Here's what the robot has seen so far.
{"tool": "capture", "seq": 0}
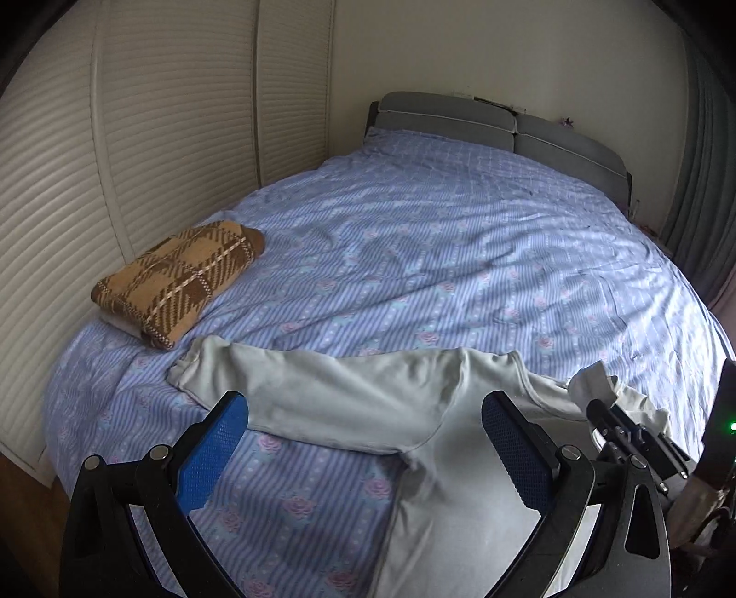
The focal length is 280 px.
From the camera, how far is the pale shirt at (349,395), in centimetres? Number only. 26.3
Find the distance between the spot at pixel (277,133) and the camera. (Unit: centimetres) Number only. 141.9
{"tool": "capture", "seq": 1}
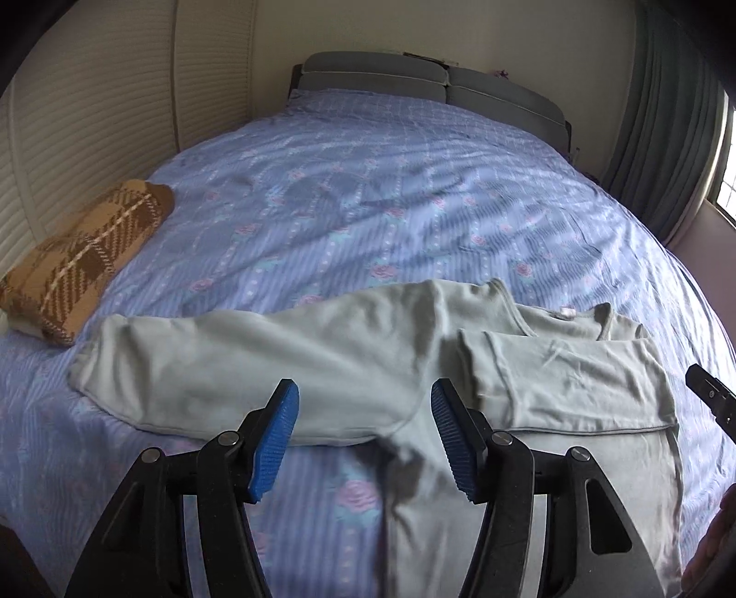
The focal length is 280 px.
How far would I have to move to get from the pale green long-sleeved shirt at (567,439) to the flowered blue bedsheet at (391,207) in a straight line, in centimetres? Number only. 28.4
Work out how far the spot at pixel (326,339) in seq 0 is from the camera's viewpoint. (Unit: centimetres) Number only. 31.4
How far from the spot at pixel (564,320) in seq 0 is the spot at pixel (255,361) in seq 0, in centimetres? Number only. 41.6
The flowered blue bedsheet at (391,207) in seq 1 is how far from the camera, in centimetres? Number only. 29.8
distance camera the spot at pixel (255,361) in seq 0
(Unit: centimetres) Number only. 27.7
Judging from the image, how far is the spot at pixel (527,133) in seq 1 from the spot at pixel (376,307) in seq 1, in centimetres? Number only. 167.1
